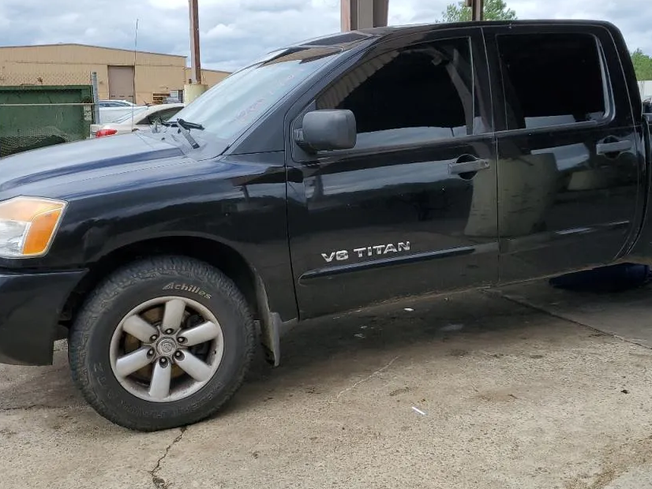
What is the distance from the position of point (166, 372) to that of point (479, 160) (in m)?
1.85

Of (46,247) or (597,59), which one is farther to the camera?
(597,59)

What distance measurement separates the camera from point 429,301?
555 cm

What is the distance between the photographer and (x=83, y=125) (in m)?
17.1

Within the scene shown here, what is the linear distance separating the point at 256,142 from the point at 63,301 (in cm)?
110

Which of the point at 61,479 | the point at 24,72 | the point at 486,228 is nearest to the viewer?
the point at 61,479

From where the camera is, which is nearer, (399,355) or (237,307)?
(237,307)

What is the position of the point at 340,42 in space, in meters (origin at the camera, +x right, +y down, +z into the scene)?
(0.08, -1.08, 4.15)

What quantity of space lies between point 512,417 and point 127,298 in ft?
5.96

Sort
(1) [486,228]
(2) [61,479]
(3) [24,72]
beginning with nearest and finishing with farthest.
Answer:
(2) [61,479], (1) [486,228], (3) [24,72]

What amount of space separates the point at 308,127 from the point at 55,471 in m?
1.80

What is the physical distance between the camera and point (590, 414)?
3499 mm

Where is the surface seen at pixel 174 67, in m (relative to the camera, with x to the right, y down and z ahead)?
(-11.97, -14.07, 62.44)

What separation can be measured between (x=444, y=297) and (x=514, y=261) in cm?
157

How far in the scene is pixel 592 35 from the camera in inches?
174

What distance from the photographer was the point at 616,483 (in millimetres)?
2867

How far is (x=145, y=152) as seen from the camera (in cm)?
377

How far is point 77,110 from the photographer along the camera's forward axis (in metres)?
17.0

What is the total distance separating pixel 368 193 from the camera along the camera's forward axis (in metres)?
3.71

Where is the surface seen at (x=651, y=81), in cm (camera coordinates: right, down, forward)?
(1653, -830, 3772)

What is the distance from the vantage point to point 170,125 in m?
4.48

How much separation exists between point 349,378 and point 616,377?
1429 millimetres

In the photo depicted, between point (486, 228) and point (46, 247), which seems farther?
point (486, 228)
